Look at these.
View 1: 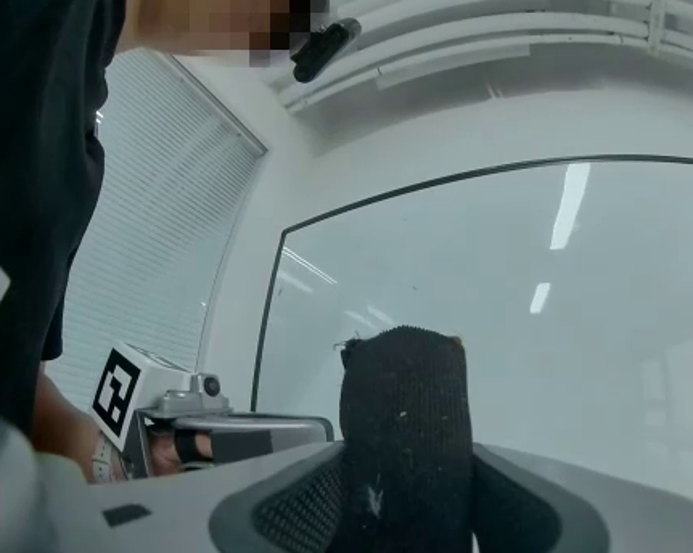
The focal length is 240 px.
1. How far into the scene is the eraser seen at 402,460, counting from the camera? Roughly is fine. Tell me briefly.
Somewhere near 7 centimeters.
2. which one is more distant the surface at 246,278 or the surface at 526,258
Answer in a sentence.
I think the surface at 246,278.
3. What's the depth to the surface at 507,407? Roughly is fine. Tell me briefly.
27 centimeters.
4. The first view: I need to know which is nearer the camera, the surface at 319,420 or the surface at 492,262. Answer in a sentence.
The surface at 319,420 is the nearer one.
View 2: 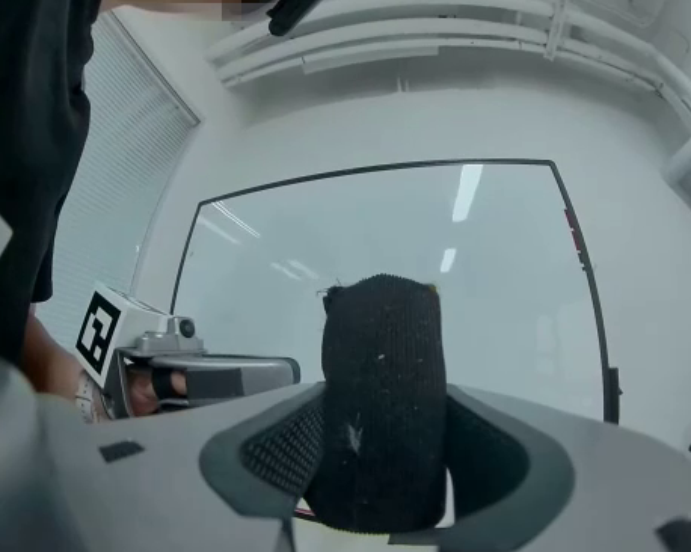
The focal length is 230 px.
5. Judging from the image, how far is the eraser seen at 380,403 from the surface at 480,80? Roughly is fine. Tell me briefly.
~192 centimeters
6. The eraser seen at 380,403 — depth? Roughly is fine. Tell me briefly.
Approximately 9 centimeters.
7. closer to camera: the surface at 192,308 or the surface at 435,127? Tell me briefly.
The surface at 192,308.
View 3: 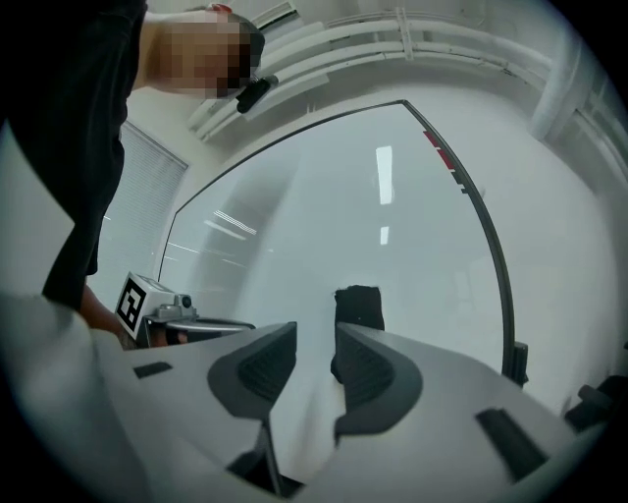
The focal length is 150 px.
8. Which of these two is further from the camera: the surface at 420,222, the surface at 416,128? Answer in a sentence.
That's the surface at 416,128.
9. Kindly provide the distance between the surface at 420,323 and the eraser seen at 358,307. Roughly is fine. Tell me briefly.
Approximately 8 centimeters.
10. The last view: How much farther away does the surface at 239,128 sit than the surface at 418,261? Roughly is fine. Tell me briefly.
137 centimeters farther.
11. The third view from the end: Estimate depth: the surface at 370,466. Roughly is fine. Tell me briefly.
Depth: 8 centimeters.
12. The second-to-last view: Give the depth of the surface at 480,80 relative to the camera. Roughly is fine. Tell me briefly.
Roughly 108 centimeters.
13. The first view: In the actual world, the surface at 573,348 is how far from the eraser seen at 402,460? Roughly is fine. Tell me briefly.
About 37 centimeters apart.
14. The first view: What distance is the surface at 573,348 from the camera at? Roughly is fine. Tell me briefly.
Around 25 centimeters.
